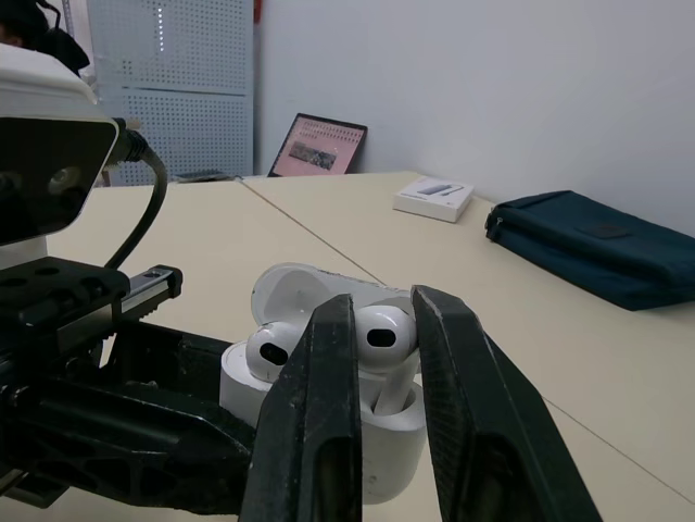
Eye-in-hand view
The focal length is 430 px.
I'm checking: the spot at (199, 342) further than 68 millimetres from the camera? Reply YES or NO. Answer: YES
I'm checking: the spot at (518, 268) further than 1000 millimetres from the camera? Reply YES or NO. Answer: NO
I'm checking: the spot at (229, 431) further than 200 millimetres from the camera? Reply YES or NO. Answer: NO
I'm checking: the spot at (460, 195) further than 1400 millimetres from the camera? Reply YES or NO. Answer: NO
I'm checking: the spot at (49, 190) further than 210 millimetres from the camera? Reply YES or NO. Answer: NO
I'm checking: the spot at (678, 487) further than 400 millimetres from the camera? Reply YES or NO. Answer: NO
